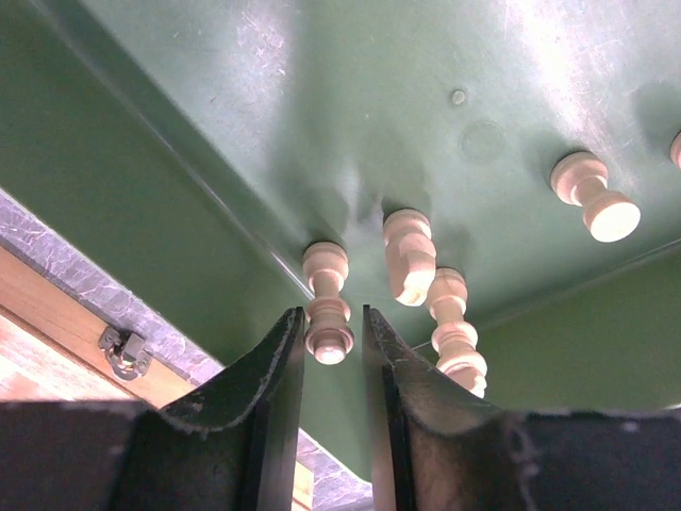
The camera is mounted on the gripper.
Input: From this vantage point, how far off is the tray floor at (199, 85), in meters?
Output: 0.142 m.
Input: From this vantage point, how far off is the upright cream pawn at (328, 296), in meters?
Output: 0.160 m.
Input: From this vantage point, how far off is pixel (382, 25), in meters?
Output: 0.131 m.
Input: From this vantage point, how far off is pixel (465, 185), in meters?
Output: 0.161 m.
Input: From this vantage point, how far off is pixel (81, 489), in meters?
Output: 0.030 m.
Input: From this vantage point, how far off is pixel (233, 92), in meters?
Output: 0.143 m.
